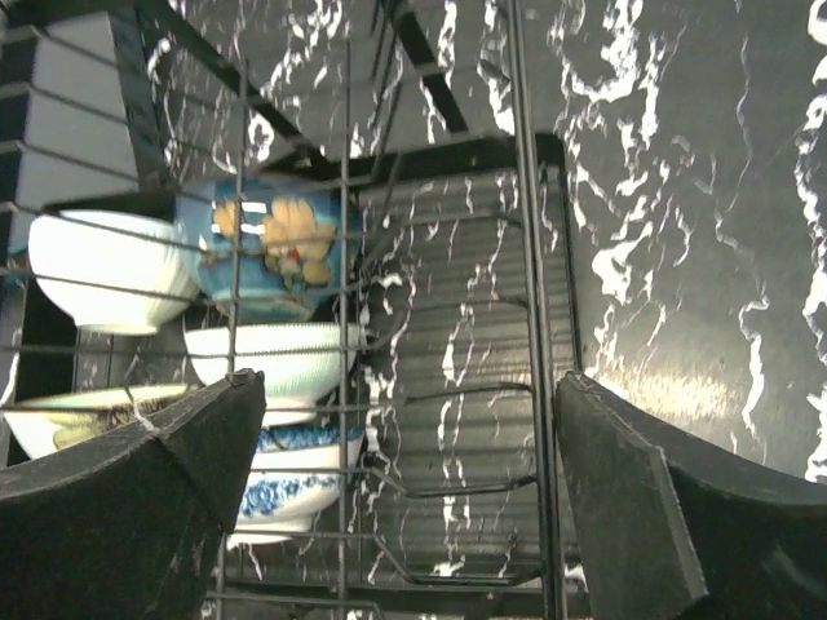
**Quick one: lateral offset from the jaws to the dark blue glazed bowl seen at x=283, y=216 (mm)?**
Close to 78 mm left.

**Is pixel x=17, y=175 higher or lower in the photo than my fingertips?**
Pixel x=17, y=175 is higher in the photo.

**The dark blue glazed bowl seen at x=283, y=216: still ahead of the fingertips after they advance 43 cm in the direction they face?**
nope

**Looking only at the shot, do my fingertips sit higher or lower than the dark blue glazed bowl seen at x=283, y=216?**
In the shot, the fingertips appear lower than the dark blue glazed bowl seen at x=283, y=216.

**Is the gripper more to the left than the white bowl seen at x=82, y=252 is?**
nope

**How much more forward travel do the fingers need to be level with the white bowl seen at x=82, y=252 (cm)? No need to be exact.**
Looks like 18 cm.

